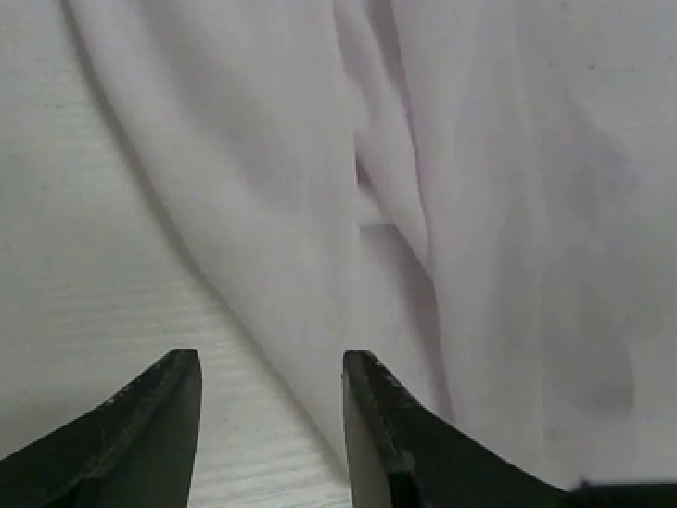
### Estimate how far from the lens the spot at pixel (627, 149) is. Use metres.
about 0.267 metres

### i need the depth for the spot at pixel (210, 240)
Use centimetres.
about 19.9 centimetres

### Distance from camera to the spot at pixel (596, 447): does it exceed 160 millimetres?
yes

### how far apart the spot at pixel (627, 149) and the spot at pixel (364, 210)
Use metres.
about 0.109 metres

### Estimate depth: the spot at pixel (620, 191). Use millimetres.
about 265 millimetres

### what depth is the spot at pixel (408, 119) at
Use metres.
about 0.227 metres

